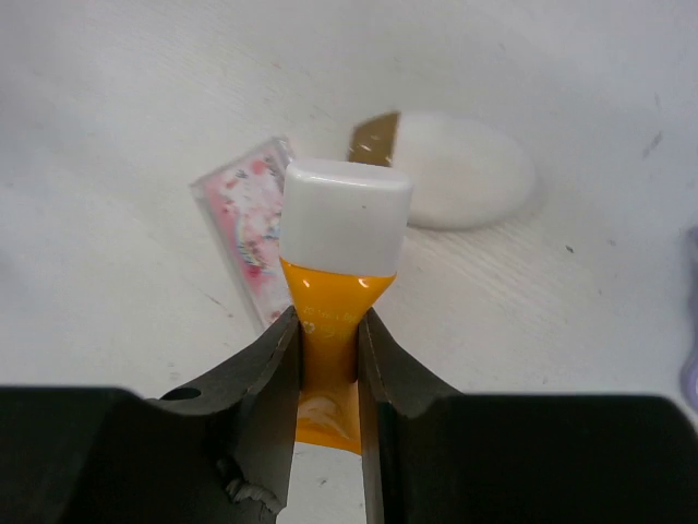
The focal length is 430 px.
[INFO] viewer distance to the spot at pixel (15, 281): 29 cm
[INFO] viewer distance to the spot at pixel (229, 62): 27 cm
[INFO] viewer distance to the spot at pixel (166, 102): 27 cm
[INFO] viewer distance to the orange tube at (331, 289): 12 cm
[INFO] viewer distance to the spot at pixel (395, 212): 11 cm
